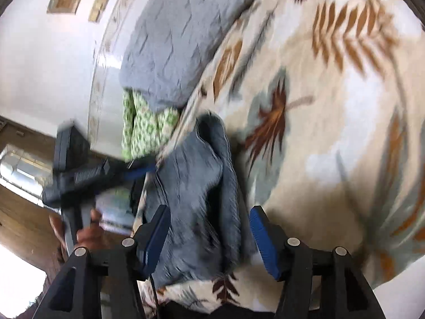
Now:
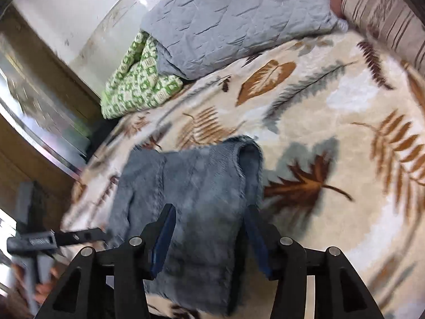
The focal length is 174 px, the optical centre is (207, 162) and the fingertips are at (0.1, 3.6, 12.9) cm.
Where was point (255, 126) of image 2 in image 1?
[224, 104]
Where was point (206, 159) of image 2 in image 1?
[180, 148]
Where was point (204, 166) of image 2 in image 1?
[183, 153]
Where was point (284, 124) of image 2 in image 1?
[245, 88]
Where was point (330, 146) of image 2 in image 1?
[281, 75]
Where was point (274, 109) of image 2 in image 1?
[234, 82]
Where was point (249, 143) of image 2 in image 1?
[204, 113]
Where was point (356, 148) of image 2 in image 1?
[301, 60]
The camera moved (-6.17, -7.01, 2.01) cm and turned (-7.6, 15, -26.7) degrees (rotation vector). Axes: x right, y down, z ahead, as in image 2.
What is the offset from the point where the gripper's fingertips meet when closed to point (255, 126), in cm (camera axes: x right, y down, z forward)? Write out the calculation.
Match in image 1: (224, 104)
Lens distortion: small
With the camera's turn undone = (224, 104) rotated by (7.6, -15, 26.7) degrees = (210, 83)
Parallax in x = 210 - 255 = -45 px
Pixels from centre = 210 - 207 = 3 px
Depth = (focal length * move right - pixels from centre * move ahead) / parallax = (174 * (-6.17) - 3 * 2.01) / (-45) = (-1073.58 - 6.03) / (-45) = -1079.61 / (-45) = 24.0 cm
Right of the camera ~ 6.9 cm
Down from the camera ~ -5.1 cm
Offset = (right, down, depth) - fingertips = (6.9, -5.1, 24.0) - (0.1, 3.6, 12.9) = (6.8, -8.7, 11.1) cm
Between the fingers? no
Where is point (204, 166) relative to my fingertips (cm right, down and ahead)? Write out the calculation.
Match in image 1: (183, 153)
Lens distortion: small
With the camera's turn undone = (183, 153) rotated by (7.6, -15, 26.7) degrees = (147, 107)
Parallax in y = 107 - 166 = -59 px
Pixels from centre = 107 - 162 = -55 px
Depth = (focal length * move down - pixels from centre * move ahead) / parallax = (174 * (-7.01) - (-55) * 2.01) / (-59) = (-1219.74 - (-110.55)) / (-59) = -1109.19 / (-59) = 18.8 cm
Right of the camera = (x - centre x) * depth / focal length = (204 - 207) * 18.8 / 174 = -0.3 cm
Down from the camera = (y - centre y) * depth / focal length = (166 - 162) * 18.8 / 174 = 0.4 cm
Offset = (right, down, depth) - fingertips = (-0.3, 0.4, 18.8) - (0.1, 3.6, 12.9) = (-0.4, -3.2, 5.9) cm
Between the fingers? no
